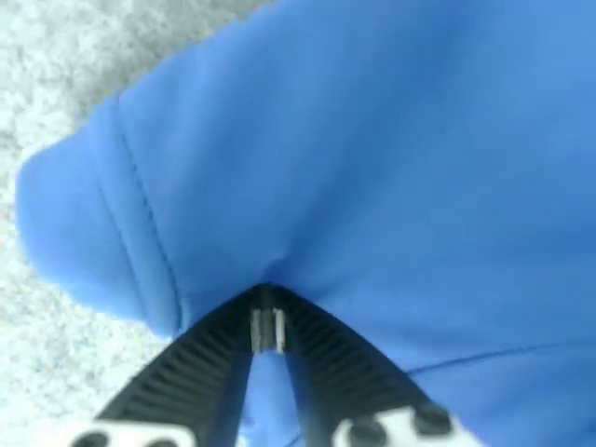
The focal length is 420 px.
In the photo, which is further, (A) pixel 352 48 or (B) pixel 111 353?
(B) pixel 111 353

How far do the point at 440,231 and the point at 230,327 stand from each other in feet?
0.21

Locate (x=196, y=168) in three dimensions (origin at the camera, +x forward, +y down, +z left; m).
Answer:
(0.103, -0.014, 0.024)

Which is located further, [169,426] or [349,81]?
[349,81]

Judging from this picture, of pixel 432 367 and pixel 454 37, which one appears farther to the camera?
pixel 432 367

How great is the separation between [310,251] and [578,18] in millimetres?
86

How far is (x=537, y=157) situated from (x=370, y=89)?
0.05 meters

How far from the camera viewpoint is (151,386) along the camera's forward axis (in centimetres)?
8.8

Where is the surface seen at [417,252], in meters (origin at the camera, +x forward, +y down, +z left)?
(0.120, 0.008, -0.035)

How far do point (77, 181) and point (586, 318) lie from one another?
0.486ft

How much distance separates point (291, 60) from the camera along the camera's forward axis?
0.10m

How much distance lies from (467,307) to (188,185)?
3.47 inches

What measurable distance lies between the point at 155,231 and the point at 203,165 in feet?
0.07

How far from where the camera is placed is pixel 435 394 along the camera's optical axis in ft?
0.45

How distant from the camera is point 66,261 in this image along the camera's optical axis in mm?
109

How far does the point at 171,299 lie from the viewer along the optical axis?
0.12m

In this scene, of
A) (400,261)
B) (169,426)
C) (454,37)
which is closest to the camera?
(169,426)

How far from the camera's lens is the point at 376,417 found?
77 millimetres

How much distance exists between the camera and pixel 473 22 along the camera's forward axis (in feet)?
0.32

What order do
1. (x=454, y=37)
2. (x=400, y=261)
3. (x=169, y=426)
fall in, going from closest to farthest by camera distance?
1. (x=169, y=426)
2. (x=454, y=37)
3. (x=400, y=261)

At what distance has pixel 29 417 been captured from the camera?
0.468 ft

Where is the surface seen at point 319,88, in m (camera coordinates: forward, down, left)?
(0.100, -0.032, -0.006)

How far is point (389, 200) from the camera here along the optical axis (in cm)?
11.5
